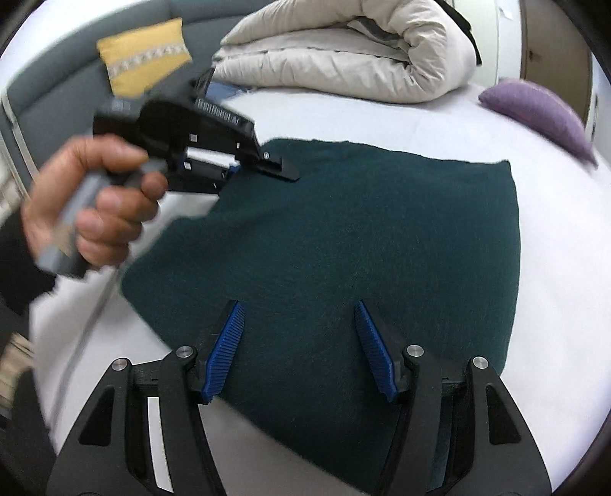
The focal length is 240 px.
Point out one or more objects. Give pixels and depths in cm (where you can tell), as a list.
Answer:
- yellow cushion [145,57]
- white bed sheet [344,115]
- grey headboard [46,88]
- purple cushion [542,111]
- dark teal fleece cloth [344,237]: 15.3 cm
- rolled beige duvet [344,50]: 42.9 cm

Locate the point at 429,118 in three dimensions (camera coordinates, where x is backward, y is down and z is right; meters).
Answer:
(-0.292, -0.204, 0.204)

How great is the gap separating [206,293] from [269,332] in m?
0.051

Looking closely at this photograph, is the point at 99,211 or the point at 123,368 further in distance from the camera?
the point at 99,211

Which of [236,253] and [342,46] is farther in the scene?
[342,46]

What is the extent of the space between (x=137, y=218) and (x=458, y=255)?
0.693 feet

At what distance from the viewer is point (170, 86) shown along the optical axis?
123 mm

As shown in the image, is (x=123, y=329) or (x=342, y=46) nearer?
(x=123, y=329)

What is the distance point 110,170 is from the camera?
11.6 cm

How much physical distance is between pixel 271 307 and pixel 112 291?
16.3cm

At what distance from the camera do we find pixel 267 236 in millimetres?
164

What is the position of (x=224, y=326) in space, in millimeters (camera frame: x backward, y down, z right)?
(-98, 34, -33)

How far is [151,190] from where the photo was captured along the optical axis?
13.5cm

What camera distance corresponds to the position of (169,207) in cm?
24.1

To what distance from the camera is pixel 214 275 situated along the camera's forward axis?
0.153 metres

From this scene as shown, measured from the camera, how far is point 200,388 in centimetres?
6.2

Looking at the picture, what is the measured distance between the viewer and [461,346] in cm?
9.8
